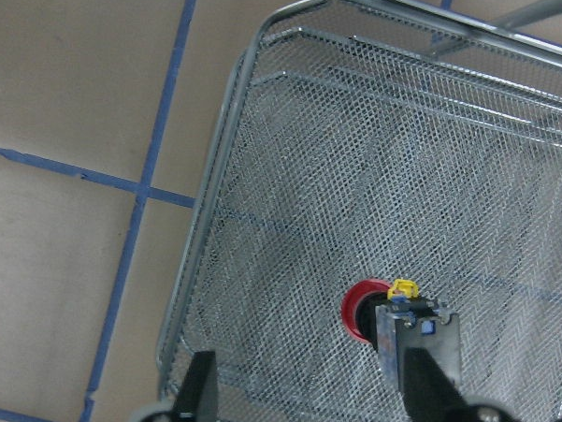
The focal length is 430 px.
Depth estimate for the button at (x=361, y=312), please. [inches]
Maybe 12.6 inches.
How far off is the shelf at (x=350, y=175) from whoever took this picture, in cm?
I'd estimate 41.4 centimeters.
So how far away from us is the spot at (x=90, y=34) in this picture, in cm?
That's 40.5 centimeters.
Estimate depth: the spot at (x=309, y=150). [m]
Estimated at 0.411 meters.
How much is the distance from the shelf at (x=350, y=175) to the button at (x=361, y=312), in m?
My estimate is 0.144 meters.
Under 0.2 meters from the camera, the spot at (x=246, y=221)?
No
